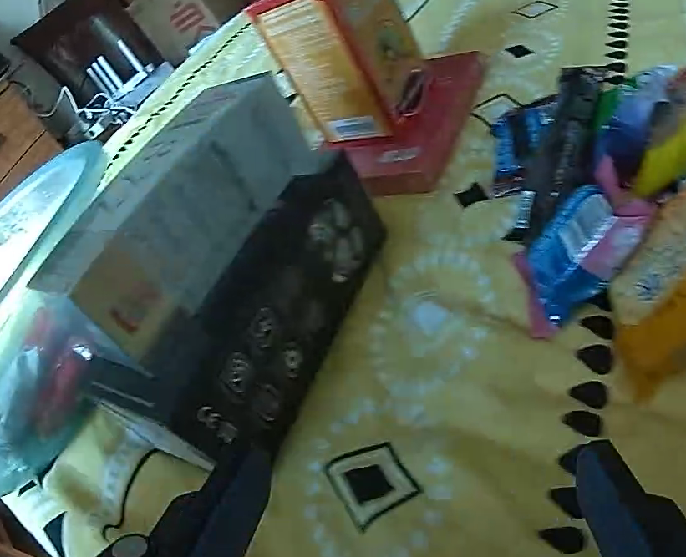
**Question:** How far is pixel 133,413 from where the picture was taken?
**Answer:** Depth: 225mm.

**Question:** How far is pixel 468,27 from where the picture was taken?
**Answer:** Somewhere near 493mm.

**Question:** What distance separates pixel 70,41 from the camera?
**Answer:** About 1568mm.

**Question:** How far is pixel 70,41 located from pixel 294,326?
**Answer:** Best guess: 1879mm.

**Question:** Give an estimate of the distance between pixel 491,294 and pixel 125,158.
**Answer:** About 676mm apart.

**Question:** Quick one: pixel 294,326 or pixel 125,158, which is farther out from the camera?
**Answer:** Probably pixel 125,158.

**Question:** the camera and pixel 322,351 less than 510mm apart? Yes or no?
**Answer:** yes

